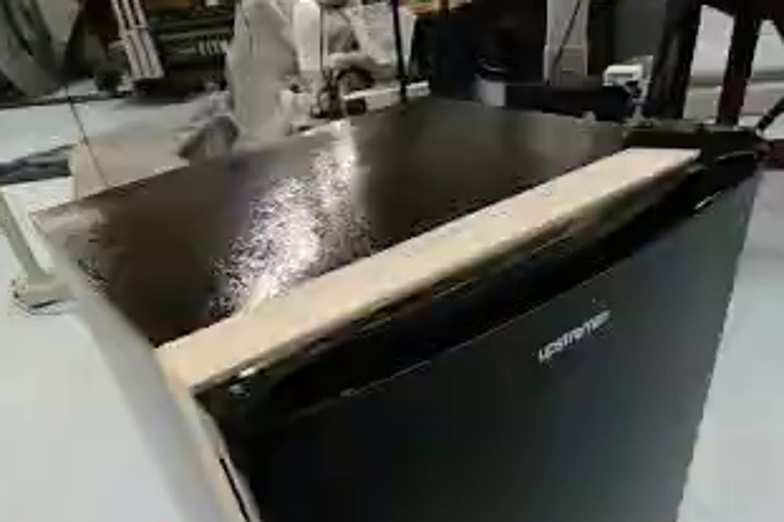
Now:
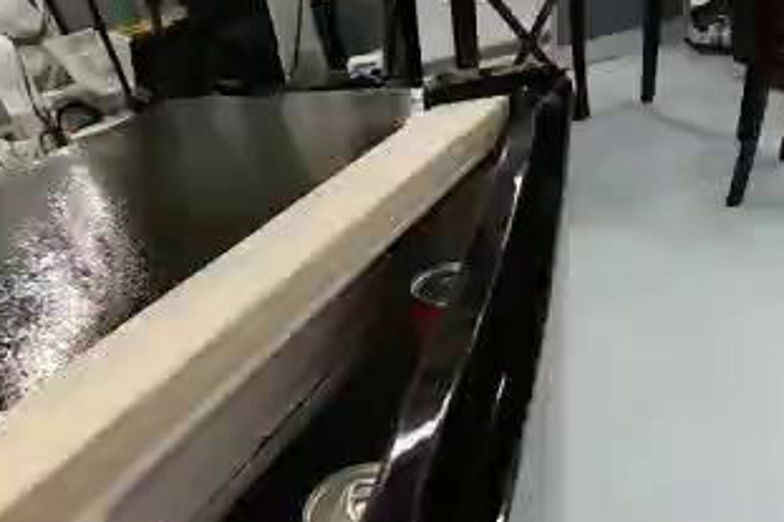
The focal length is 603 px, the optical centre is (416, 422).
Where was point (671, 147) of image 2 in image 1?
out of view
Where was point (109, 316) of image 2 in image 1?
[323, 264]
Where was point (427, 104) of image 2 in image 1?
[624, 145]
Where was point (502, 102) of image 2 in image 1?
[692, 155]
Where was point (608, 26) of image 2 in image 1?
out of view
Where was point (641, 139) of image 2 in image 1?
out of view
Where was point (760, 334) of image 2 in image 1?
out of view
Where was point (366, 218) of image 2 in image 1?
[527, 235]
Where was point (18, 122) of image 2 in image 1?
[306, 77]
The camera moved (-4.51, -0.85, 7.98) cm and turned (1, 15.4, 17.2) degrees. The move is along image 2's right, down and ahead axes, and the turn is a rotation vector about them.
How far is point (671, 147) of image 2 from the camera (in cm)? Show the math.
Match in image 1: out of view, so can't triangulate
Depth ≈ 245.0 cm
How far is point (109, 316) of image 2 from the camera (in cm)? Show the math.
Match in image 1: (323, 264)
Lens distortion: small
With the camera's turn undone = (323, 264) rotated by (-1, -15.4, -17.2) degrees = (102, 324)
Disparity in y = 324 - 316 = 8 px, too small to triangulate
Depth ≈ 27.1 cm
